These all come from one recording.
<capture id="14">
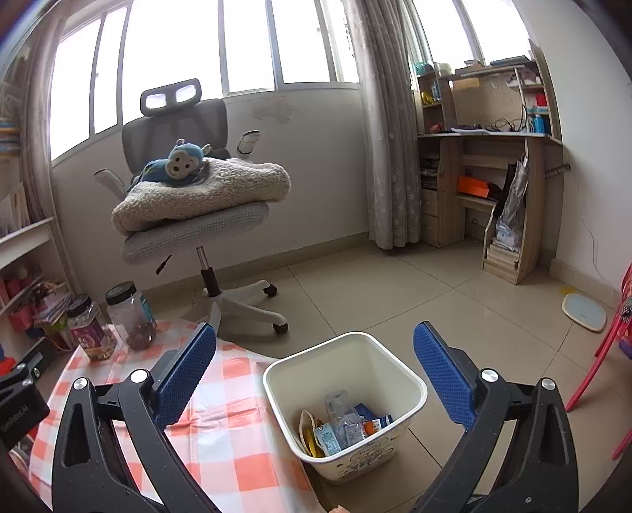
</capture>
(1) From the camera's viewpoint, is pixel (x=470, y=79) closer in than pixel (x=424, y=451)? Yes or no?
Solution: No
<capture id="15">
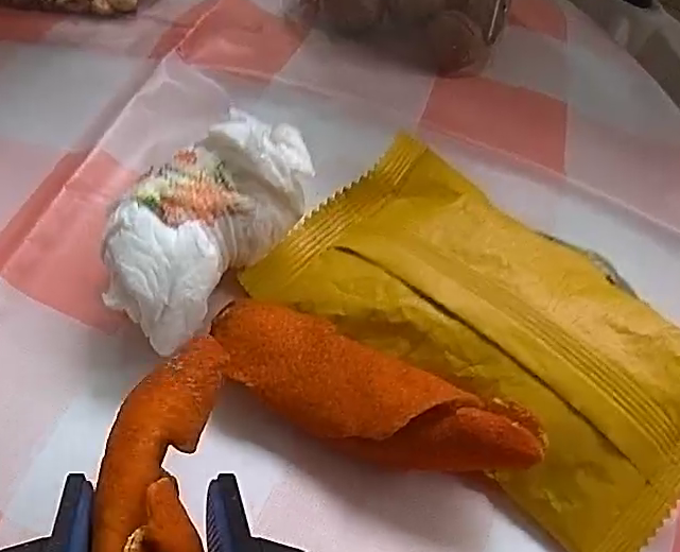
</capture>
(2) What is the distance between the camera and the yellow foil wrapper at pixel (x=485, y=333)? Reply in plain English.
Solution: About 0.158 meters.
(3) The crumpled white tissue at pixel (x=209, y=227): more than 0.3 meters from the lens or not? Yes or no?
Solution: No
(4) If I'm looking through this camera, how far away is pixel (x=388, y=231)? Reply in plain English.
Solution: Depth: 0.183 meters.
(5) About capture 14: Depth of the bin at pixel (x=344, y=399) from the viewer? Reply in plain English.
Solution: I'd estimate 0.479 meters.
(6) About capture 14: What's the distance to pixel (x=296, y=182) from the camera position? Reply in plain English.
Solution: Looks like 1.385 meters.
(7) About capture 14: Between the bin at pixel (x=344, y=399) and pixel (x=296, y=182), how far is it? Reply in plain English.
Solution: Straight line: 1.196 meters.
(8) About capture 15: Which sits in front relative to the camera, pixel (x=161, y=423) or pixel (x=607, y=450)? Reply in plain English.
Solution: Closer: pixel (x=161, y=423)
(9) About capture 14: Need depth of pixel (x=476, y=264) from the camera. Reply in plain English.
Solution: Pixel (x=476, y=264) sits about 1.148 meters away.
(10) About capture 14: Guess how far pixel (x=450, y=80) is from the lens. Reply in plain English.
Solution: 1.157 meters from the camera.
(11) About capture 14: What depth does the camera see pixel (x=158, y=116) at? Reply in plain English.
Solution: The camera is 0.819 meters from pixel (x=158, y=116).
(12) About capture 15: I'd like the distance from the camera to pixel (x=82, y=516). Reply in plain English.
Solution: Pixel (x=82, y=516) sits about 0.095 meters away.
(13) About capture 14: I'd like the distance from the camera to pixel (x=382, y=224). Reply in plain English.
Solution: Depth: 1.363 meters.
